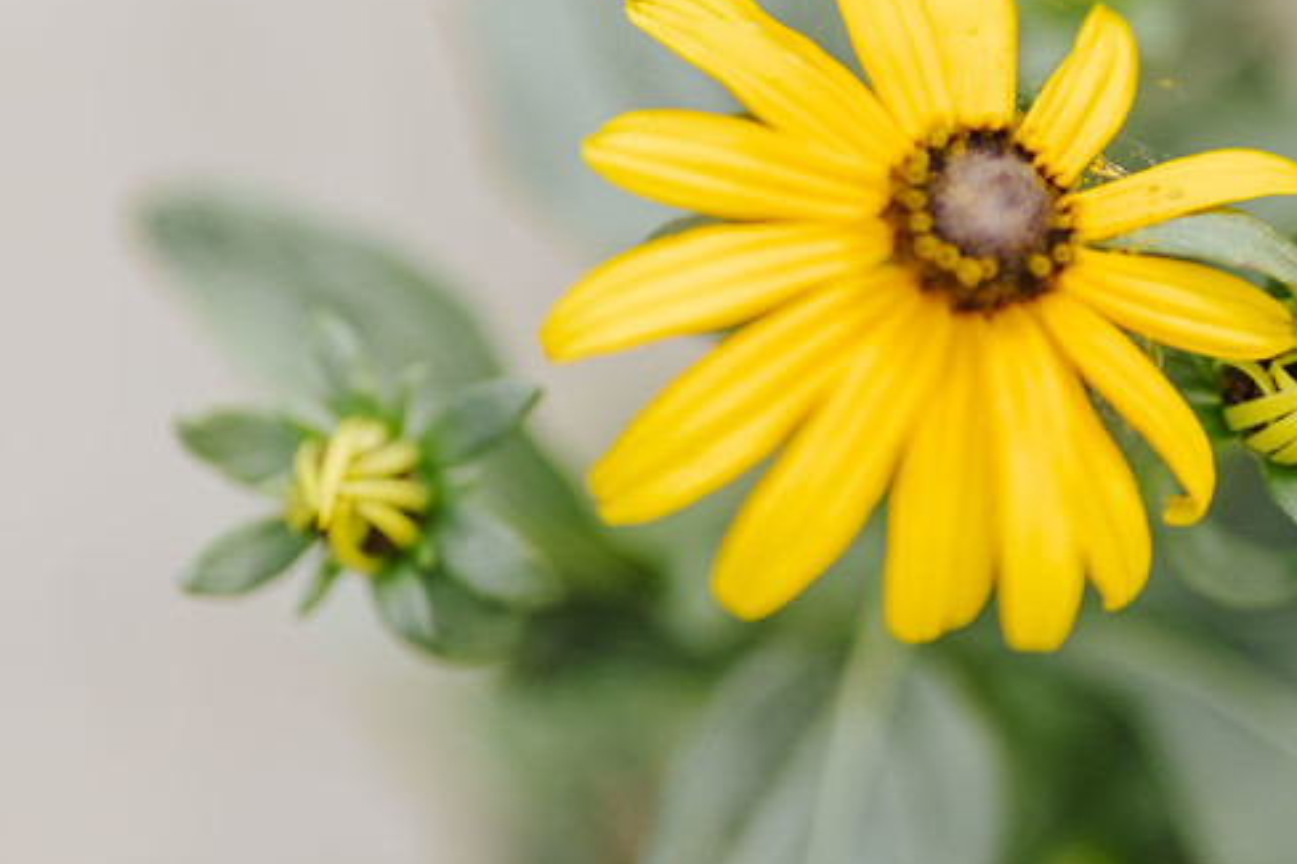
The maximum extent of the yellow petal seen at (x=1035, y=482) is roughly 2.4 centimeters.
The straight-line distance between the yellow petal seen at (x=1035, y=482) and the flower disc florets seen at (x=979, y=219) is 1.9 centimeters.
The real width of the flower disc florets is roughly 1.4 centimeters.
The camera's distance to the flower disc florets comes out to 24.0 centimeters.
